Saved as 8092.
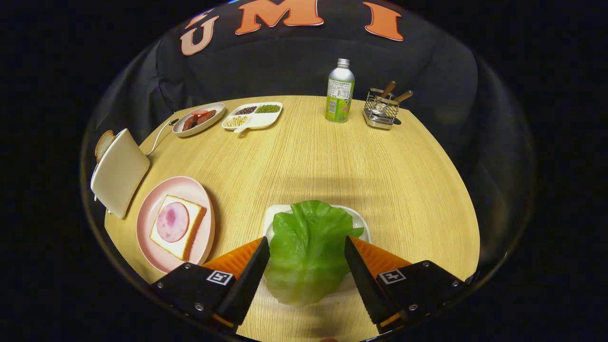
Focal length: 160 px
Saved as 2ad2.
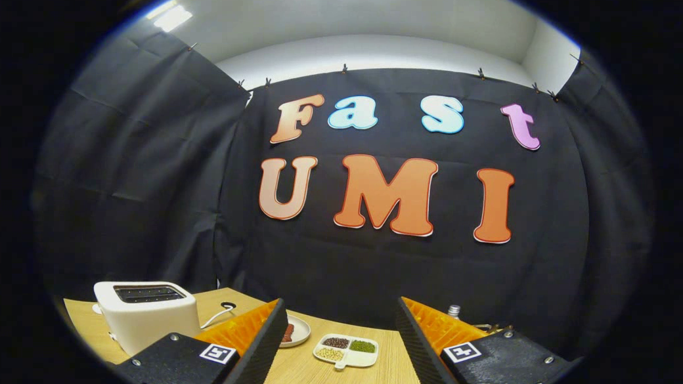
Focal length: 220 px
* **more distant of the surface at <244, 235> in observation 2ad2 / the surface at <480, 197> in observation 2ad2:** surface at <244, 235> in observation 2ad2
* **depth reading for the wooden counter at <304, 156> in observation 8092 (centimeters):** 29
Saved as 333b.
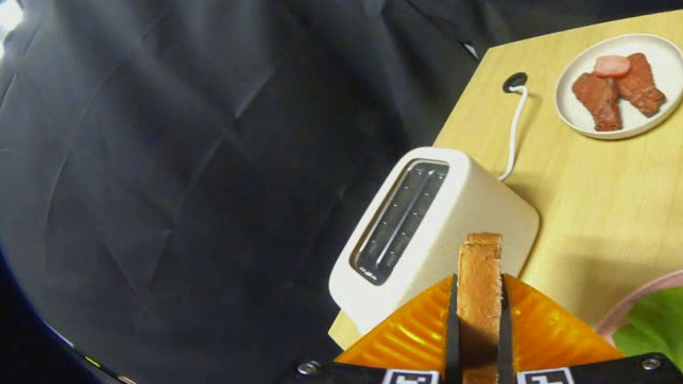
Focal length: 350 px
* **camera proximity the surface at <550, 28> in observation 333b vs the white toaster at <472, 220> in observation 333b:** white toaster at <472, 220> in observation 333b
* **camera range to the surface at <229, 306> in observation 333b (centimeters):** 90
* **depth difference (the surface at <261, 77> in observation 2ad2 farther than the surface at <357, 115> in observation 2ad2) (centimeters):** 58
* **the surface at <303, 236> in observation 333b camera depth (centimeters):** 95
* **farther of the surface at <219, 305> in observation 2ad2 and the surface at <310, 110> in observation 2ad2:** surface at <310, 110> in observation 2ad2
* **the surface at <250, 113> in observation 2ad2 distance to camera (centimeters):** 124
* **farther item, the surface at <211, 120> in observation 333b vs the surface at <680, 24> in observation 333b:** surface at <211, 120> in observation 333b
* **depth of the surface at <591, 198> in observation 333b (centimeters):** 32
